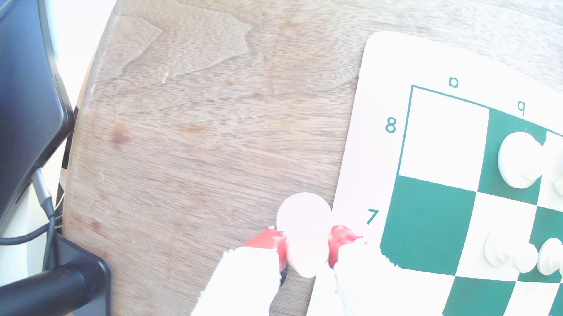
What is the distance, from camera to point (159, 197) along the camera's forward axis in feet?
0.486

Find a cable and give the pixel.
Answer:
(47, 205)

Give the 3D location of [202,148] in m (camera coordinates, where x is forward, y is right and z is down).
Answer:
(0.146, -0.039, -0.007)

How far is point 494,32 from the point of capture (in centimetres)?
13.4

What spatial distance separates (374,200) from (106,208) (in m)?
0.122

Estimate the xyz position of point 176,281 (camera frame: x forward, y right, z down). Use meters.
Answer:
(0.147, -0.054, 0.052)

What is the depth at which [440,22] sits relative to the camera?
0.137 m

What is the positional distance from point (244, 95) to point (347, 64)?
4.3 centimetres

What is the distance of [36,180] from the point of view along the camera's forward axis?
0.152 m

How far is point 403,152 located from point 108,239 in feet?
0.461

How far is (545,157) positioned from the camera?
0.428 ft

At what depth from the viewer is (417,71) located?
137 mm

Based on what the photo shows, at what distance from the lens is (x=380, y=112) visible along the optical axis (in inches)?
5.45

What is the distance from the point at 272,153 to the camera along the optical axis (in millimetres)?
143

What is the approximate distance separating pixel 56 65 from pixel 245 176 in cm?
13.4
